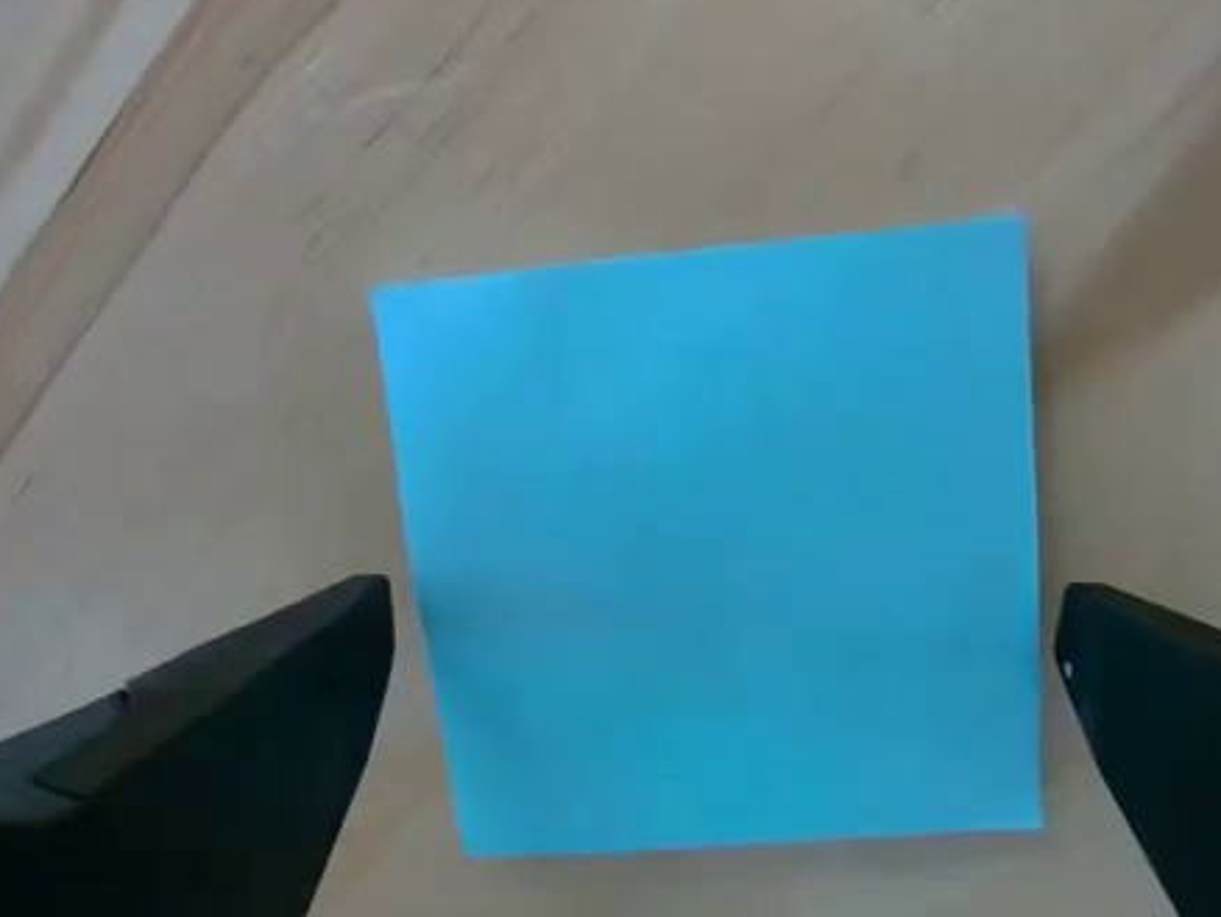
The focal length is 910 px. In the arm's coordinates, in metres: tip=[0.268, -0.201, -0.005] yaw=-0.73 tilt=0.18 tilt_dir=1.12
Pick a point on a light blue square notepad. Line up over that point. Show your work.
Light blue square notepad: pixel (709, 430)
Where the gripper would land: (748, 627)
Gap right in the picture: about -0.005 m
Gap up in the picture: about 0.025 m
Picture right, in the arm's axes = (cos(yaw), sin(yaw)) = (cos(-0.73), sin(-0.73)) = (0.745, -0.667)
Picture up, in the arm's axes = (-sin(yaw), cos(yaw)) = (0.667, 0.745)
Move = gap right * picture right + gap up * picture up = -0.005 * (0.745, -0.667) + 0.025 * (0.667, 0.745) = (0.013, 0.022) m
New position = tip + move = (0.268, -0.201) + (0.013, 0.022) = (0.281, -0.179) m
Length of the move = sqrt(0.013^2 + 0.022^2) = 0.026 m
Lined up already (within 0.02 m)? 0.026 >= 0.02, so no
